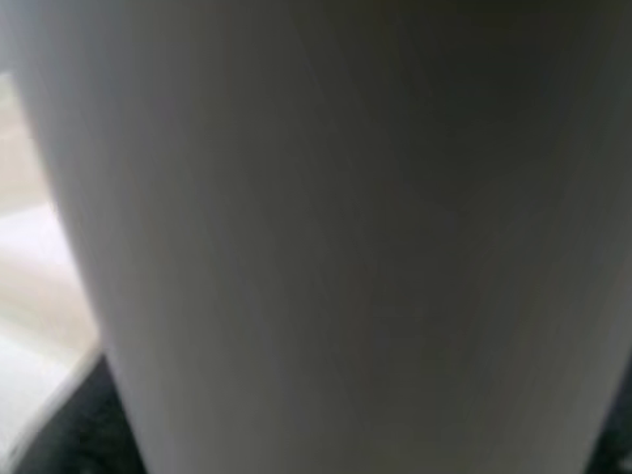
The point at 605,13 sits 4.2 centimetres from the camera.
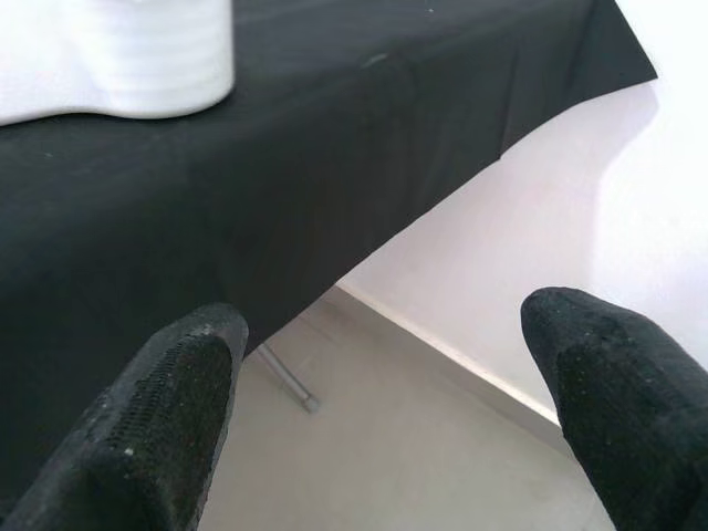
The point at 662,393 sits 6.2 centimetres from the camera.
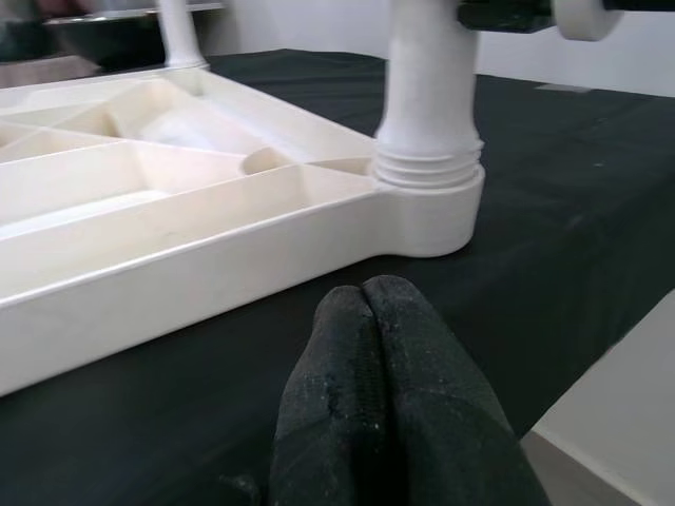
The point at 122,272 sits 16.2 centimetres from the camera.
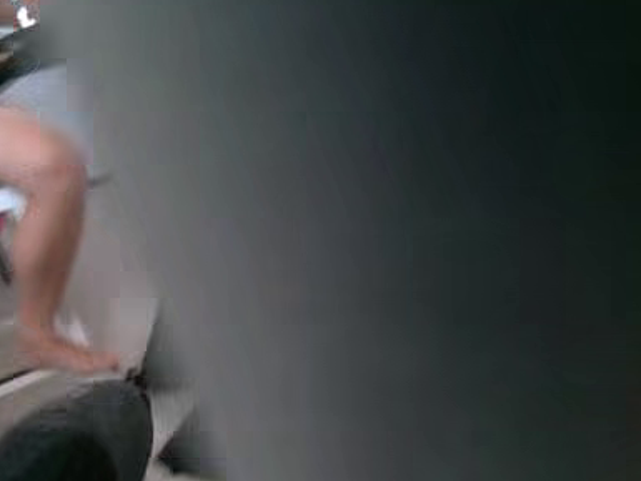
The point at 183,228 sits 6.2 centimetres from the camera.
